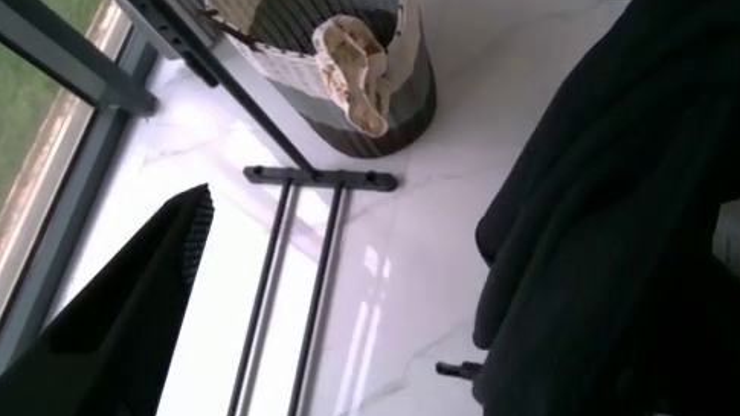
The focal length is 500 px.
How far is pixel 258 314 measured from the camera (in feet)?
3.67

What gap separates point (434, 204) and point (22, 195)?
1081mm

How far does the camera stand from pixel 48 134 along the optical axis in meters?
1.35

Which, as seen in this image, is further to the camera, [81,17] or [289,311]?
[81,17]

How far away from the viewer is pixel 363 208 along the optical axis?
116.8 cm

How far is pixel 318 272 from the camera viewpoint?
1114 millimetres

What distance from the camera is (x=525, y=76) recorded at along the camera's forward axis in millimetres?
1182

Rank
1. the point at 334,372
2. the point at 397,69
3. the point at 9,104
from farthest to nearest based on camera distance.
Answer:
the point at 9,104 > the point at 334,372 > the point at 397,69

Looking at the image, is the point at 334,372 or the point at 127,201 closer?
the point at 334,372

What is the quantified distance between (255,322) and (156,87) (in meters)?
0.86

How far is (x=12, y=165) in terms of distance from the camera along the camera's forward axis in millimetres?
1267

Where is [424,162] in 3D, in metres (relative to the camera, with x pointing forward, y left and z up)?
(1.170, -0.127, 0.107)

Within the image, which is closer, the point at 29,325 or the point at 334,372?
the point at 334,372

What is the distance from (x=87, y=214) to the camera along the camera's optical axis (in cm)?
138.9

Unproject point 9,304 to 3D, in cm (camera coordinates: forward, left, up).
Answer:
(127.4, 94.7, -25.3)

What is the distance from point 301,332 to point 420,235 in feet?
1.11

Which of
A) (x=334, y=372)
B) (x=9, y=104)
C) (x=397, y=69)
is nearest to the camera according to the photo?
(x=397, y=69)

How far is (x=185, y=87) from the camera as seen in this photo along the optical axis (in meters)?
1.49

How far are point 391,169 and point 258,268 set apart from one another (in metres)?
0.40

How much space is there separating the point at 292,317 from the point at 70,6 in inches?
42.19

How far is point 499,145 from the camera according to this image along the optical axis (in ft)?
3.72

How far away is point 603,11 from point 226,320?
3.785 ft

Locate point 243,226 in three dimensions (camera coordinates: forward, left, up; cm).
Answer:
(124.1, 31.9, -4.7)
